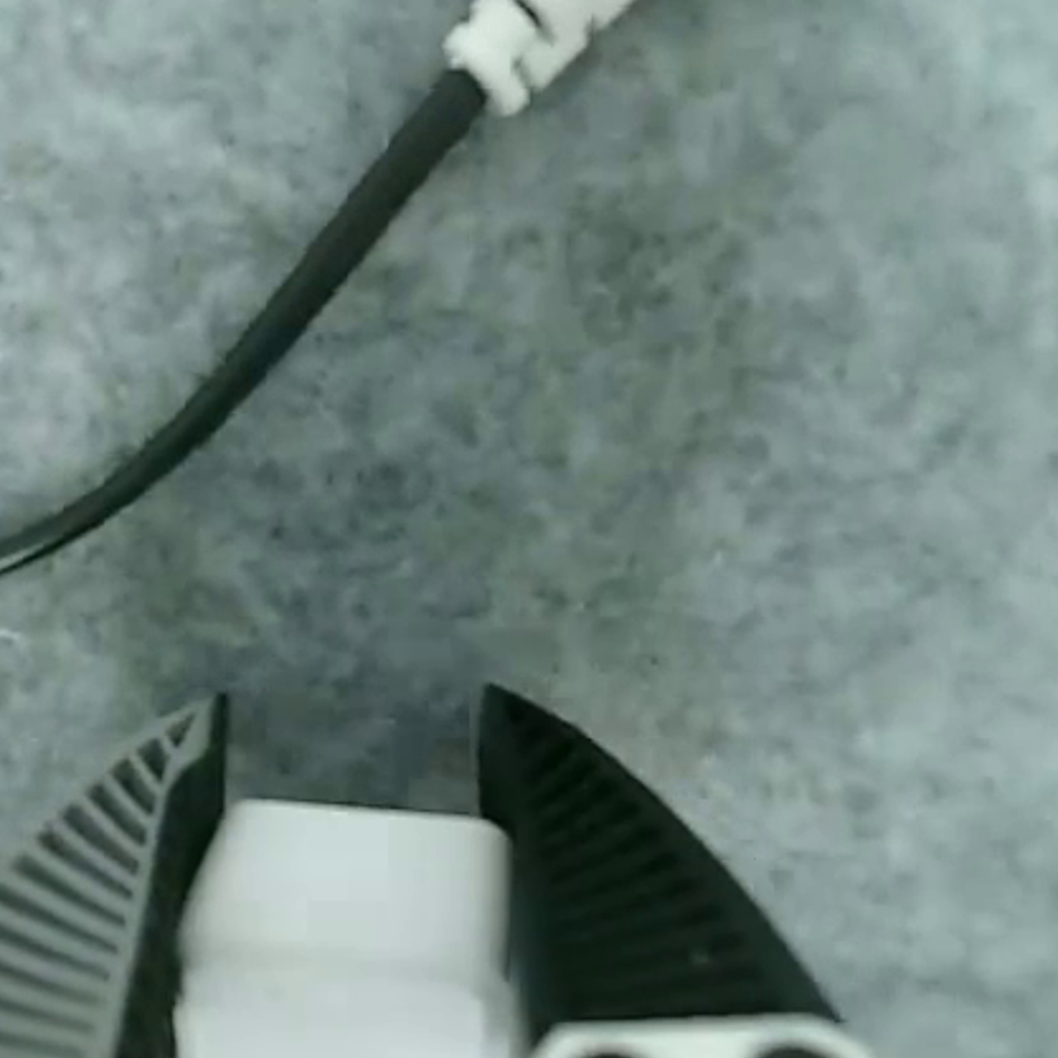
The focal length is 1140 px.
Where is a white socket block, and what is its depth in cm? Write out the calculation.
Location: (346, 998)
Edges: (186, 973), (503, 973)
Apparent span = 503 - 186 = 317 px
Real span ≈ 2.6 cm
Depth = focal length * real span / apparent span = 1140 * 2.6 / 317 = 9.4 cm
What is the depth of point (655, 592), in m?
0.131
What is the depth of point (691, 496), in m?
0.129
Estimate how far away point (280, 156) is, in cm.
11.4
